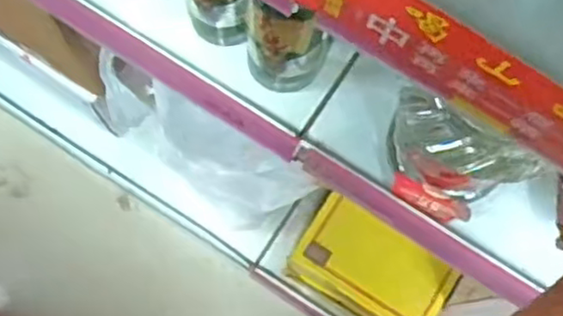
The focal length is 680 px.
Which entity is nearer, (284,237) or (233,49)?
(233,49)

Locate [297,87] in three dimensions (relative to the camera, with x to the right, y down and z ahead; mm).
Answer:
(14, -63, 608)

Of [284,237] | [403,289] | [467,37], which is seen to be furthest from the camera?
[284,237]

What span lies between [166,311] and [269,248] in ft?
0.923

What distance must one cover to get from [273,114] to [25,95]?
65.2 centimetres

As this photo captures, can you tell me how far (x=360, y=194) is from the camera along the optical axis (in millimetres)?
587

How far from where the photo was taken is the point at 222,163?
942mm

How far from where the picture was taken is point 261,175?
907mm

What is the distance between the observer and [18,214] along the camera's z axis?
3.712 ft

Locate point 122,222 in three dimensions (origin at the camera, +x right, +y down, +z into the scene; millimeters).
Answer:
(-280, 114, 1179)

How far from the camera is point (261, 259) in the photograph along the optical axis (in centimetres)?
104.0

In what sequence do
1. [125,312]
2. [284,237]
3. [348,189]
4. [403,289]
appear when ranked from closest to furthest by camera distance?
[348,189] → [403,289] → [284,237] → [125,312]

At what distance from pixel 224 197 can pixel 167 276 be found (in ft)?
1.002

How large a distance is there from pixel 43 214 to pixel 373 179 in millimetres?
743

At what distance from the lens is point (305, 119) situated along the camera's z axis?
1.964 ft

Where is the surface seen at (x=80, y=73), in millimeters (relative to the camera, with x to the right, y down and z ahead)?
(-248, -104, 833)

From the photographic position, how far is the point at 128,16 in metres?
0.603

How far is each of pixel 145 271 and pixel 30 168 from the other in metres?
0.270

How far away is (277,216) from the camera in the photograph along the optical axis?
1.069 metres

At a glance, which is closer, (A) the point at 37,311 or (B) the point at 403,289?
(B) the point at 403,289

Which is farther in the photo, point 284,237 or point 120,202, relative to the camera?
point 120,202

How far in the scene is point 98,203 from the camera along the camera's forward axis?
1171 millimetres

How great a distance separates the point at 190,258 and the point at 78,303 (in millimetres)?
212
